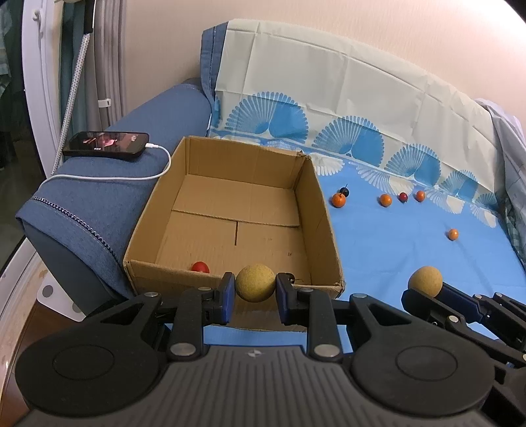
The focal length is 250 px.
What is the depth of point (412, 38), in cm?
61.7
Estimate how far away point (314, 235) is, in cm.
43.0
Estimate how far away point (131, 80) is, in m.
0.873
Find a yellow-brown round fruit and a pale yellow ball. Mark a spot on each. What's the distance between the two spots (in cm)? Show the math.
Yellow-brown round fruit: at (426, 279), depth ~ 14.5 cm
Pale yellow ball: at (254, 280), depth ~ 13.5 cm
Gap across the image ~ 12.7 cm
Depth gap = 14.5 - 13.5 = 1.0 cm
Distance = sqrt(gap across the image**2 + depth gap**2) = sqrt(12.7**2 + 1.0**2) = 12.7 cm
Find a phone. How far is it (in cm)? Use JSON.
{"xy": [125, 146], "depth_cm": 36.1}
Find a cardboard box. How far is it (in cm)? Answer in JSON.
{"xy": [230, 205], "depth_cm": 52.1}
